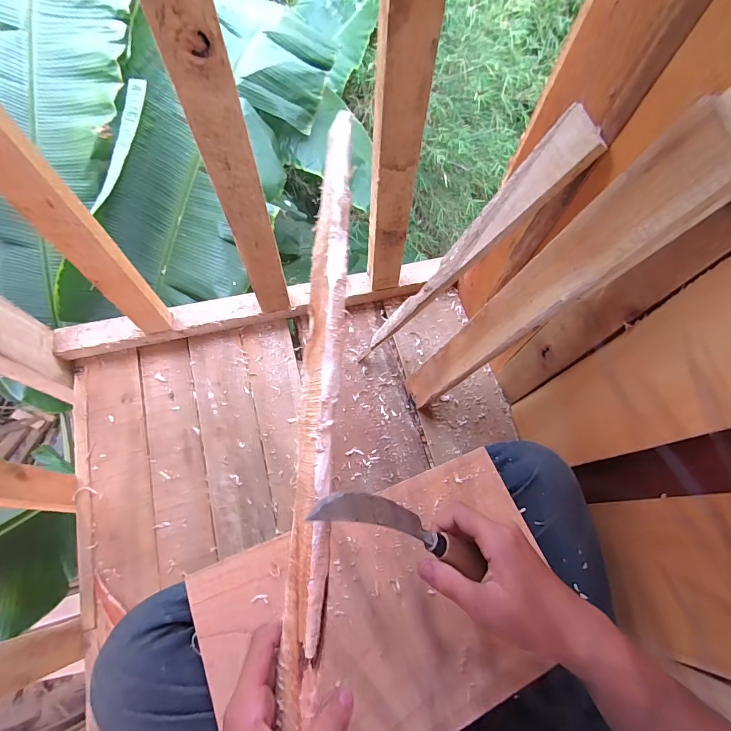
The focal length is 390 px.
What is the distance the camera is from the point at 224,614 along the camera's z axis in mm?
350

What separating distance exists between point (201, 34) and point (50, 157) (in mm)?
1179

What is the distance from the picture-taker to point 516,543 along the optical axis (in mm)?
295

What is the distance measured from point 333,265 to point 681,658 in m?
0.556

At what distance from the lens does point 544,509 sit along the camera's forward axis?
1.417 ft

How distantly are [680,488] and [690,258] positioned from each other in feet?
0.798

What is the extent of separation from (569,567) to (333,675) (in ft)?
0.872

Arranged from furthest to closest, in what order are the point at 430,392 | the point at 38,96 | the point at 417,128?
the point at 38,96, the point at 430,392, the point at 417,128

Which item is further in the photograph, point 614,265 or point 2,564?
point 2,564

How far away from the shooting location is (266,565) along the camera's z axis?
373mm

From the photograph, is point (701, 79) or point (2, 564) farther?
point (2, 564)

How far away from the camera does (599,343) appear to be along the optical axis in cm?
44.7

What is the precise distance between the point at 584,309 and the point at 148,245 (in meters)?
1.273

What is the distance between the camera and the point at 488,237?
0.457 metres

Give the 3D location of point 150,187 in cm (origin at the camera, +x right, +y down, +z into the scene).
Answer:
(-65.1, -53.7, 117.9)

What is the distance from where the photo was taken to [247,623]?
35.1 cm

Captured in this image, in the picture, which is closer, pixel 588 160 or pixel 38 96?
pixel 588 160

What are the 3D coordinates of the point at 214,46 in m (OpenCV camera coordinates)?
(-0.126, -0.267, 0.326)

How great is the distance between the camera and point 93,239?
46.9cm

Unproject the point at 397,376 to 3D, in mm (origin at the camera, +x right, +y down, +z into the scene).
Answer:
(57, 20, 703)

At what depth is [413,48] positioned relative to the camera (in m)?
0.373

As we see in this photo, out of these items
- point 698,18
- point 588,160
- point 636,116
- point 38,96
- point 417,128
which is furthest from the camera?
point 38,96

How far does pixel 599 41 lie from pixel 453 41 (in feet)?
7.593
